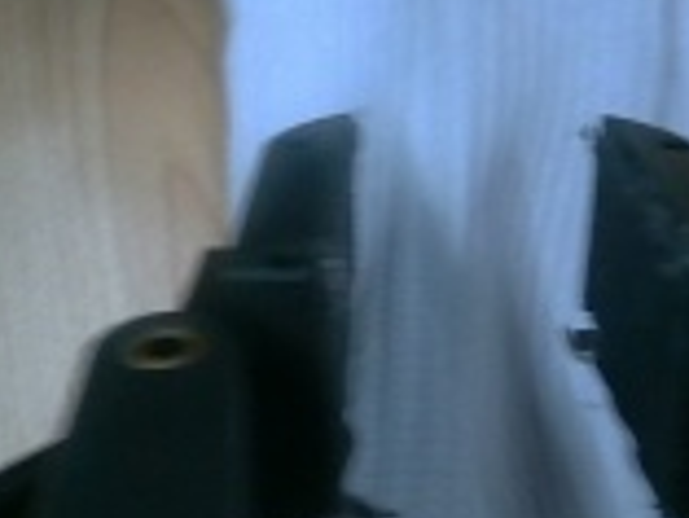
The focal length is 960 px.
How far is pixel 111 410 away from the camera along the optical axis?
0.066 meters

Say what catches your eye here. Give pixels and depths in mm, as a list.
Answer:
- sock (471, 46): 117 mm

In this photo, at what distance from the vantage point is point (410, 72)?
0.115m

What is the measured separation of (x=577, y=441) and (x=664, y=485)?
2.0cm

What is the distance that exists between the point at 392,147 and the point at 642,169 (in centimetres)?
3.2

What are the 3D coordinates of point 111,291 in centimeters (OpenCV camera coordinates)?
(-3.5, 0.5, 14.8)

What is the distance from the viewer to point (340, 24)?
0.397 feet

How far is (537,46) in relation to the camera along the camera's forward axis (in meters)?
0.121

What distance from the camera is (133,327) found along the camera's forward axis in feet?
0.245

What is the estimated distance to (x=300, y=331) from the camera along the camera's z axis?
0.076 meters

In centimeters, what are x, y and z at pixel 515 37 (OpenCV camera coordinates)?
(2.2, -2.8, 12.0)

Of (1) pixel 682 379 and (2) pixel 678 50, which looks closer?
(1) pixel 682 379

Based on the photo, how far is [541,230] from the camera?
11.4 cm

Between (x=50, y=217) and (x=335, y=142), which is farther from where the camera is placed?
(x=50, y=217)

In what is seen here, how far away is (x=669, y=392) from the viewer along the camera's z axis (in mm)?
78

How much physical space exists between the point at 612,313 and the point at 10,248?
100 mm

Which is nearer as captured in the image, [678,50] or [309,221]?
[309,221]
